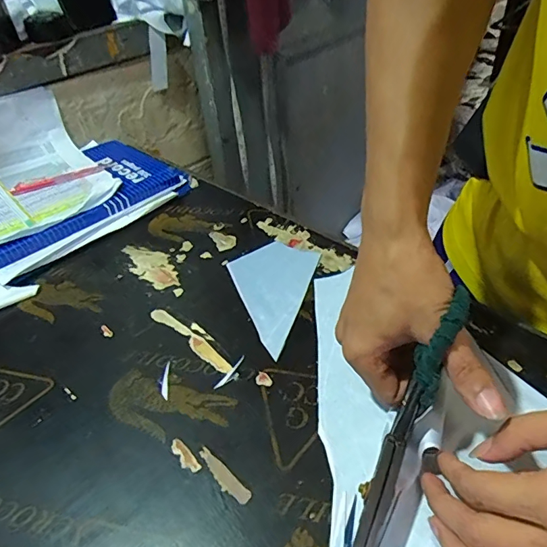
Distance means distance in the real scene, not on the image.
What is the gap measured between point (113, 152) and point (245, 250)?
1.083 ft

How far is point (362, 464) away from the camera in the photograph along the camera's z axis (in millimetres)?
311

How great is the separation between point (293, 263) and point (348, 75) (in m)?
0.74

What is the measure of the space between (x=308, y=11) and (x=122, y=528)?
3.007ft

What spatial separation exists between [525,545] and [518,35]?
1.204ft

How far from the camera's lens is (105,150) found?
72.1cm

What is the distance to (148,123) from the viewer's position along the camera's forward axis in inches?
32.33

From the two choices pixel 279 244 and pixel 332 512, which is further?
pixel 279 244

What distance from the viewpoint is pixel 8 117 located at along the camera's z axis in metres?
0.64

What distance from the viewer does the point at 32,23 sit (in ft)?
2.20

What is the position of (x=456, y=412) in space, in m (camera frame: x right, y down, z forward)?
(0.132, 0.101, 0.323)

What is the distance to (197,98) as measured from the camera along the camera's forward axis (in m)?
0.88

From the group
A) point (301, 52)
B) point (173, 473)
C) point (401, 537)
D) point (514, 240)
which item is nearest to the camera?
point (401, 537)

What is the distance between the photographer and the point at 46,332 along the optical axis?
44.7 centimetres

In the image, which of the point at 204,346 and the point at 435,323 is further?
the point at 204,346

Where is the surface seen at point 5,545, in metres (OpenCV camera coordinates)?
(-0.177, 0.179, 0.291)

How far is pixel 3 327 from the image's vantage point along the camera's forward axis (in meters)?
0.46

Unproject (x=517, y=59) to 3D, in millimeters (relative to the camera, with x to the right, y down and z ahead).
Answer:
(195, -171, 368)

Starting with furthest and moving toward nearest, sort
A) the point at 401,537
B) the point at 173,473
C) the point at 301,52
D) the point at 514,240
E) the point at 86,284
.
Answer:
the point at 301,52 → the point at 86,284 → the point at 514,240 → the point at 173,473 → the point at 401,537

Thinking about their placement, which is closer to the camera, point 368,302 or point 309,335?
point 368,302

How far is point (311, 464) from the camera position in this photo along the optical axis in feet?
1.04

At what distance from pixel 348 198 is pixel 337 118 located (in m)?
0.23

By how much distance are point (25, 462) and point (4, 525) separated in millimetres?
45
